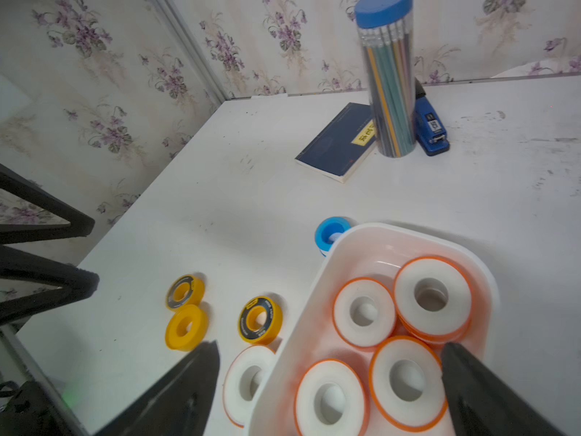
fingertips to the orange-rimmed roll at x=330, y=403 along approach axis ... 82 millimetres
wrist cam up-down from the tool axis to the orange-rimmed roll at x=330, y=403 ... 183 millimetres down
the orange-rimmed roll at x=330, y=403 lateral offset from the fingertips ... 5 millimetres right
